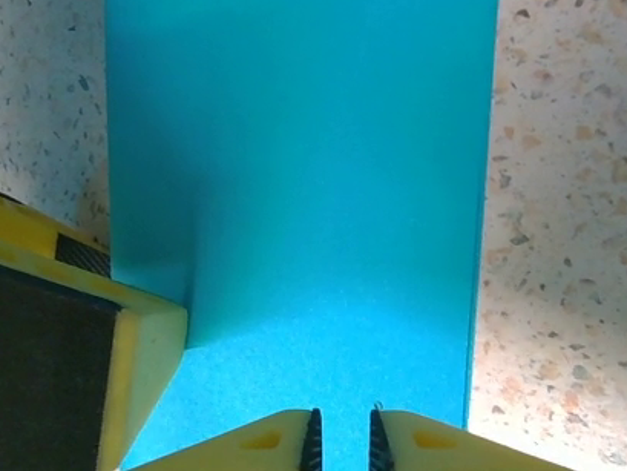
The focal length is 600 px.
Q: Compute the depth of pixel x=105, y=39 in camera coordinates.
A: The camera is 15.5 centimetres from pixel x=105, y=39.
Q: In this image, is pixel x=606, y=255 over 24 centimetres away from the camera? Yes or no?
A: No
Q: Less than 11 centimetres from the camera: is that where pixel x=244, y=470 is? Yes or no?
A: Yes
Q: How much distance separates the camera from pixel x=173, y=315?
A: Around 13.8 centimetres.
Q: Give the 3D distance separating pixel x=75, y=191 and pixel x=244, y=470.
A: Estimated: 13.4 centimetres.
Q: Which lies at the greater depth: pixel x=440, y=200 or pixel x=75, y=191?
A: Pixel x=75, y=191 is farther.
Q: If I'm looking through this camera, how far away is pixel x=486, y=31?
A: Roughly 11.2 centimetres from the viewpoint.
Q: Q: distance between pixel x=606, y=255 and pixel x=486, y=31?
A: roughly 4.8 centimetres
